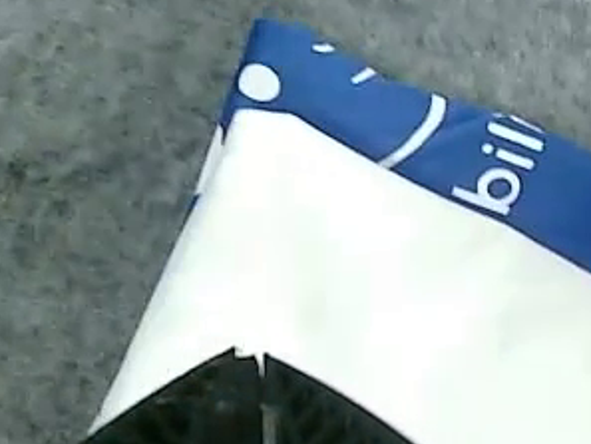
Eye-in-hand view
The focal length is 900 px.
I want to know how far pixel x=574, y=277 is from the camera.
Its depth is about 267mm.
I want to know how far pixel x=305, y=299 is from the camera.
Its depth is about 240mm.
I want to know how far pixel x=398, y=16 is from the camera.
Its depth is about 281mm.
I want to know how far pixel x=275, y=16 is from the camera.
Its depth is about 272mm.
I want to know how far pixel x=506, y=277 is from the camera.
Its depth is about 262mm.
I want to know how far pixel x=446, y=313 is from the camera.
Its depth is about 257mm.
